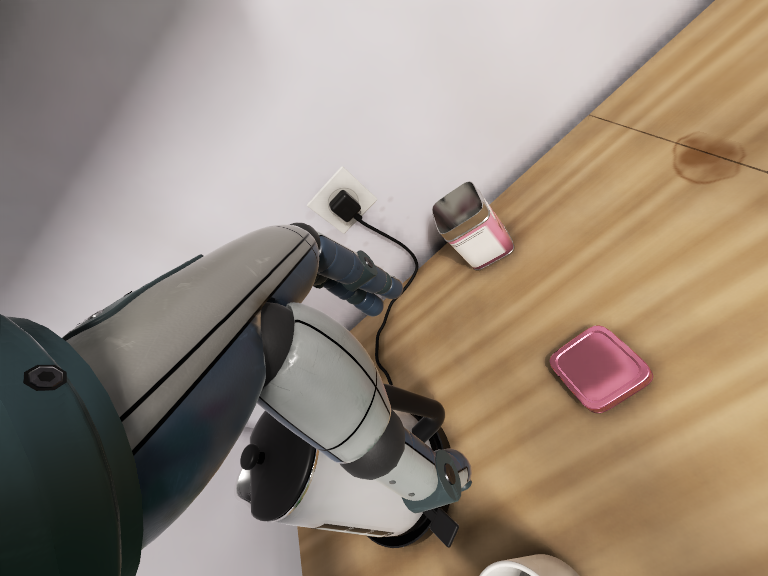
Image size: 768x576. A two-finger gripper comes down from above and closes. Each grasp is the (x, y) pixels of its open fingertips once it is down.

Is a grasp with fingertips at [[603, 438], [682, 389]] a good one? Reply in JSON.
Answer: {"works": false, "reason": "misses"}

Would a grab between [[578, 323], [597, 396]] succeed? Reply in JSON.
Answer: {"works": false, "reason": "finger_hits_object"}

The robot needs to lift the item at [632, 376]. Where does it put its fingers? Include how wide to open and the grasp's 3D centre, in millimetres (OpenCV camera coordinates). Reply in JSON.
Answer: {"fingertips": [[564, 391], [634, 345]], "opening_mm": 90, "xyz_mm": [244, 93, 375]}

